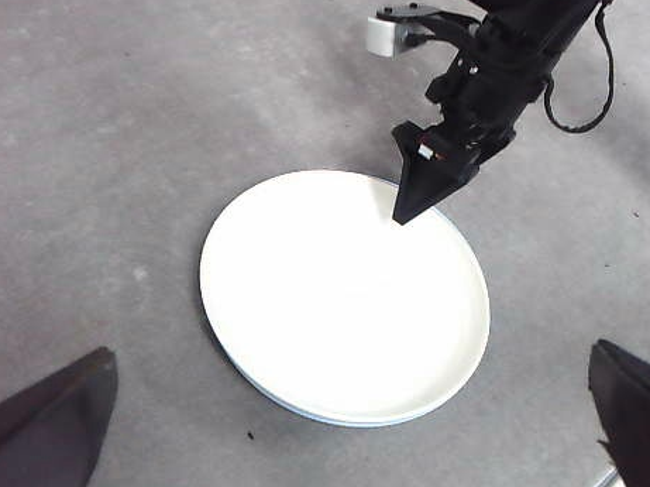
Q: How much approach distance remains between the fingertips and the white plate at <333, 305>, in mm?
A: 294 millimetres
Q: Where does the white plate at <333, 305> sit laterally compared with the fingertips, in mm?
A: left 17 millimetres
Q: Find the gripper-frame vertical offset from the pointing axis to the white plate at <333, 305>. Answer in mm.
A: down 152 millimetres
